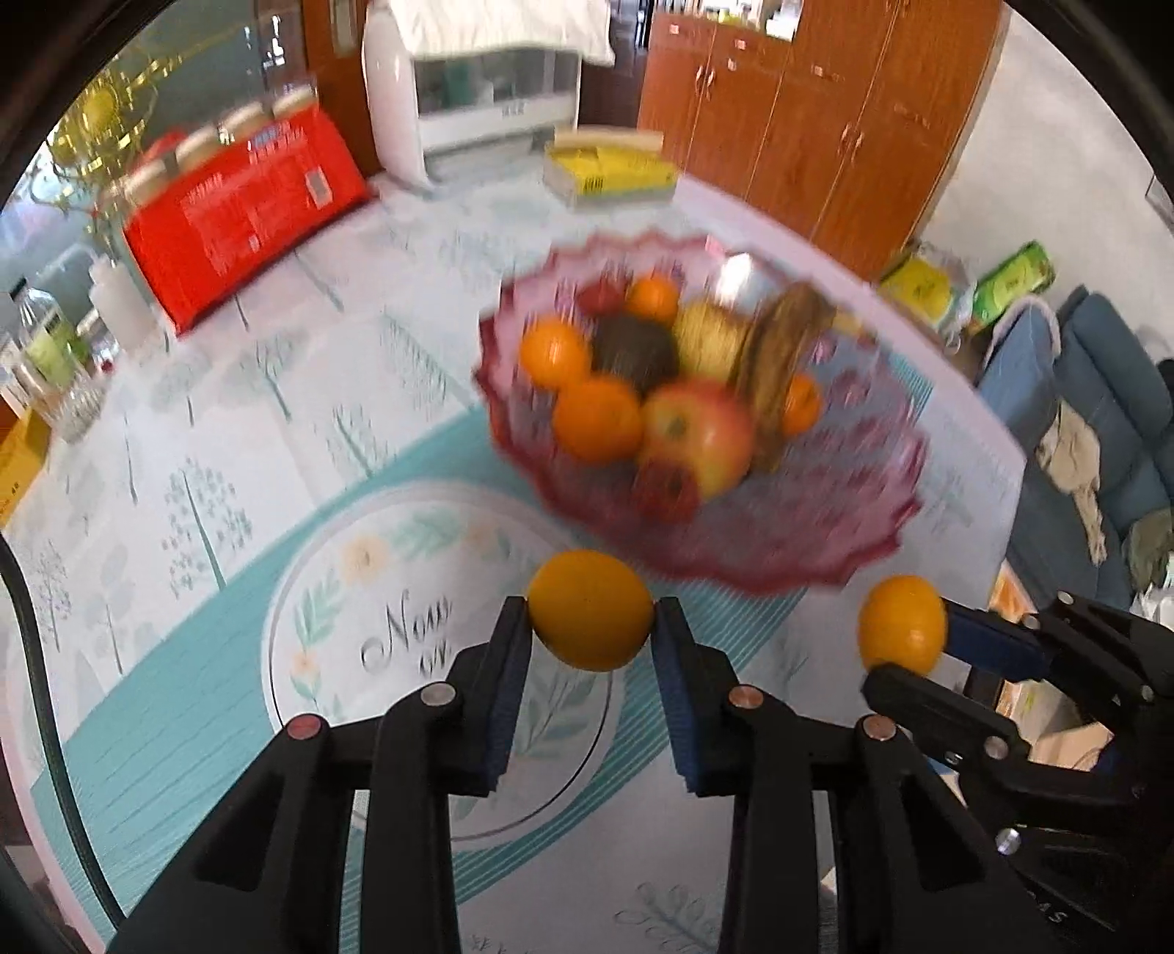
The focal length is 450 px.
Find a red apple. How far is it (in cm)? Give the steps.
Location: (698, 432)
Edges: (643, 445), (752, 456)
Apparent span = sqrt((752 - 643)^2 + (456 - 445)^2) = 110 px
Physical span: about 5.8 cm
Distance from the camera = focal length * physical span / apparent span = 450 * 5.8 / 110 = 23.7 cm
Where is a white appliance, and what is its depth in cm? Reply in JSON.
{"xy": [486, 117], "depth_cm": 37.3}
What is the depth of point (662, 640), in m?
0.107
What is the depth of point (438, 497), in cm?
25.6
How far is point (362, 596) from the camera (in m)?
0.224
